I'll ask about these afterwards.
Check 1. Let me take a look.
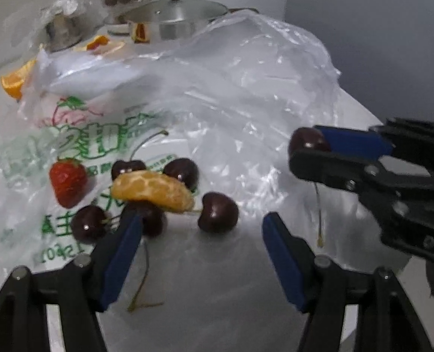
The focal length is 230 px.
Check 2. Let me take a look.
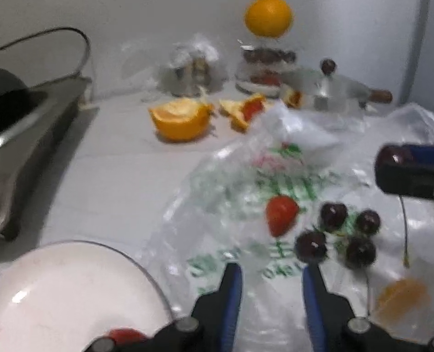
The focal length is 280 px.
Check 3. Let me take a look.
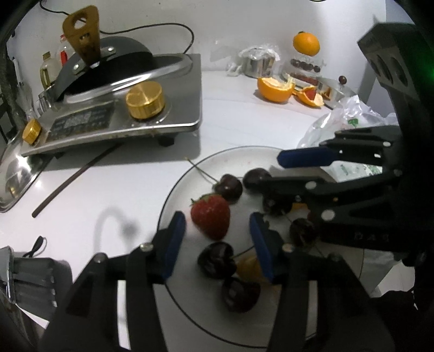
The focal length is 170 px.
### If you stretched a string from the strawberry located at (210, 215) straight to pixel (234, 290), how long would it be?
Around 0.058 meters.

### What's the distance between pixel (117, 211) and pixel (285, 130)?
Around 0.276 meters.

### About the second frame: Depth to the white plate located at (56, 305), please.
Around 0.183 meters.

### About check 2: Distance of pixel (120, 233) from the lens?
Around 0.262 meters.

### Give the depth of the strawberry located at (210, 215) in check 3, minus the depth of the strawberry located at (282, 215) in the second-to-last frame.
-0.119 meters.

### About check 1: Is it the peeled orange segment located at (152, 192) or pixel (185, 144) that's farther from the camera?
Pixel (185, 144).

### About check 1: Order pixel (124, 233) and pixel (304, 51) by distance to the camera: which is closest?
Pixel (124, 233).

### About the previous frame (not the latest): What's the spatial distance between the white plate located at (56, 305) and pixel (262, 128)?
Around 0.237 meters.

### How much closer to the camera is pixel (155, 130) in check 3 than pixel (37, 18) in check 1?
0.116 meters.

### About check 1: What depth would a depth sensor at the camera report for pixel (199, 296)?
Around 0.130 meters.

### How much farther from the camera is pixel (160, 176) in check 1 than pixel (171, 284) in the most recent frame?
0.052 meters.

